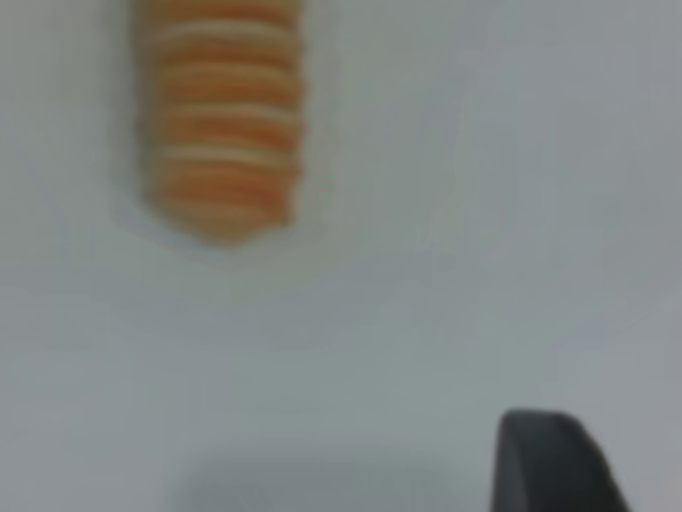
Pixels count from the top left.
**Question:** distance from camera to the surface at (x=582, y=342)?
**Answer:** 46.5 centimeters

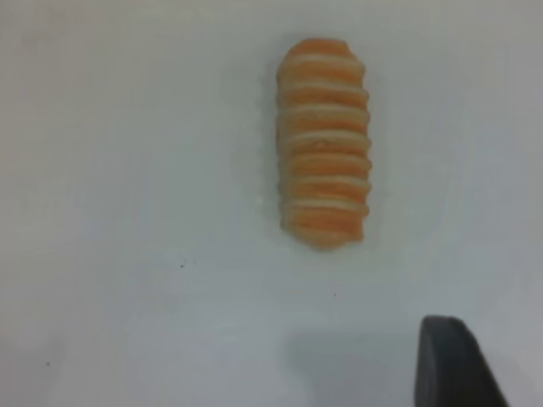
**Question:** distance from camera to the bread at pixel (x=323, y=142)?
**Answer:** 40.7 centimeters

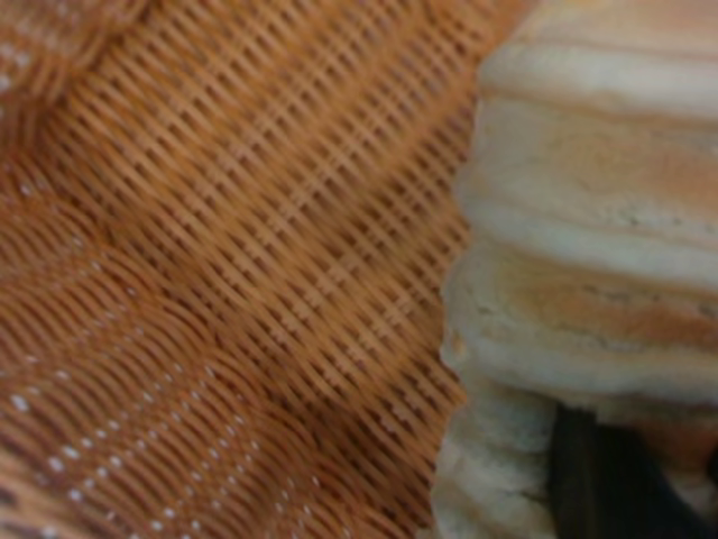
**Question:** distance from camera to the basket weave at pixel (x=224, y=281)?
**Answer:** 22.8 centimeters

